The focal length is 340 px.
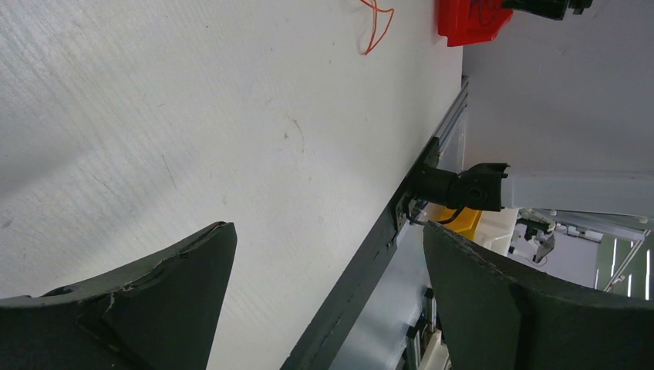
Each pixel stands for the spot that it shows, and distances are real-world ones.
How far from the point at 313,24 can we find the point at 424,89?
299mm

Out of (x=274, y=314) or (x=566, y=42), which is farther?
(x=566, y=42)

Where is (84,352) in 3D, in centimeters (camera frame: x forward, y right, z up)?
(6.0, -4.5, -3.0)

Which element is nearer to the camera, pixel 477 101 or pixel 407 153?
pixel 407 153

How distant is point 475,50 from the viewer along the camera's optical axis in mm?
700

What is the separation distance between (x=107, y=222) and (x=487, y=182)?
1.633 ft

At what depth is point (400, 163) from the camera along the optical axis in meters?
0.53

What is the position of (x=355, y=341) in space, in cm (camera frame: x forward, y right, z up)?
(56.3, 3.9, -25.7)

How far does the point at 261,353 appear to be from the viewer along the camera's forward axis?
33.9 centimetres

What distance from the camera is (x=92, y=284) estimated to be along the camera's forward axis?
0.08m

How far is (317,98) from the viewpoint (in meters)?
0.31

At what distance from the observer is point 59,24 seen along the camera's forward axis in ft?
0.47

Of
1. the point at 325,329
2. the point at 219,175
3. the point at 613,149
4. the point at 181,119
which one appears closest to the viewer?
the point at 181,119

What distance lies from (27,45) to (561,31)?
75.2cm

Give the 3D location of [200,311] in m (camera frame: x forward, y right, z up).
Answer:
(0.111, -0.044, -0.041)

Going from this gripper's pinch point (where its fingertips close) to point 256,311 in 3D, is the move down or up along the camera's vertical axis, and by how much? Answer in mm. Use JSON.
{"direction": "down", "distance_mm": 96}

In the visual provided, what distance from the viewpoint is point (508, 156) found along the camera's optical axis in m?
0.83

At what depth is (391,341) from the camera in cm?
77.0

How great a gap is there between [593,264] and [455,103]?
3.43m

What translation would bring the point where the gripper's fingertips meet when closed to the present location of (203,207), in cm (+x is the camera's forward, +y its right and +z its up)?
(8.4, -8.8, 0.5)

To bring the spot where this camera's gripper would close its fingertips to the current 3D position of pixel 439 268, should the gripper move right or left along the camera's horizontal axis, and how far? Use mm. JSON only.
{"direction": "right", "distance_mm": 42}

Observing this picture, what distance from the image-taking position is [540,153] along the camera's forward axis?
778 mm

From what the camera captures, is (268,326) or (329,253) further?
(329,253)

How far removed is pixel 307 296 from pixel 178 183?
0.743ft

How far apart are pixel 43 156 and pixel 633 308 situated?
0.21 m

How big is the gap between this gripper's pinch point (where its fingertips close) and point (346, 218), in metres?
0.27

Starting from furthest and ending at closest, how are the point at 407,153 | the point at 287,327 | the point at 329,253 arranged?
the point at 407,153 > the point at 329,253 > the point at 287,327
